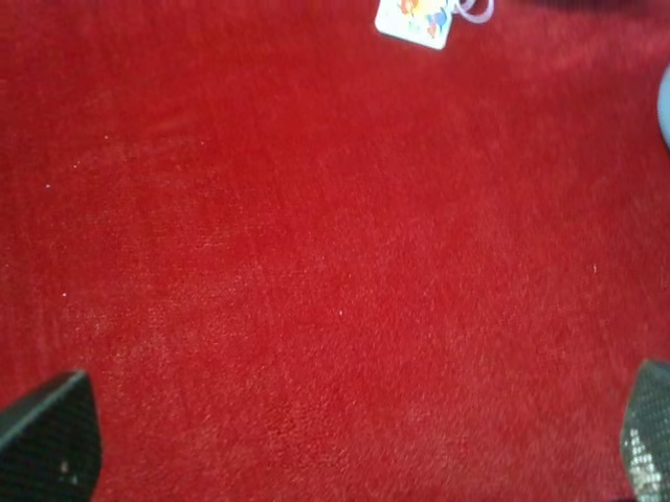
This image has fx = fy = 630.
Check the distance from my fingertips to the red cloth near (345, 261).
about 26.4 centimeters
